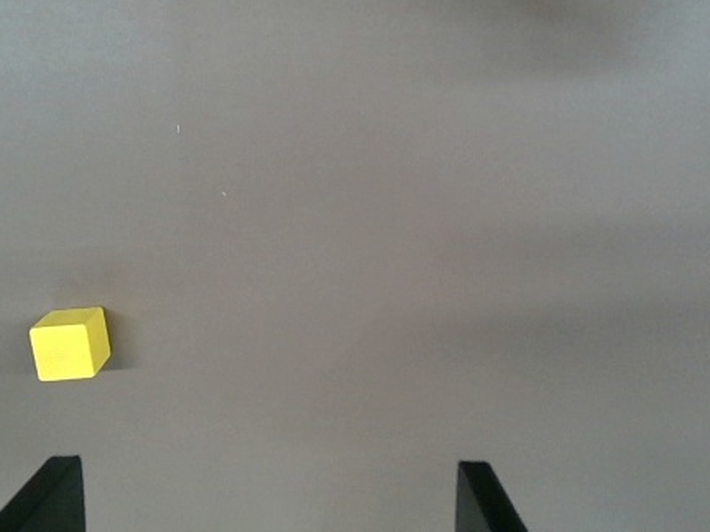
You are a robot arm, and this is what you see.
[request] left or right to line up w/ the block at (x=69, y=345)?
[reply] Left
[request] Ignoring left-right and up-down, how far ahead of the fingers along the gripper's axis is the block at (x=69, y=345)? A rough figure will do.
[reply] Roughly 37 cm
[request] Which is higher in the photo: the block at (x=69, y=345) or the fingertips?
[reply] The block at (x=69, y=345)
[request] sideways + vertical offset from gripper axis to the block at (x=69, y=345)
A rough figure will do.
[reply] Left by 20 cm, down by 7 cm
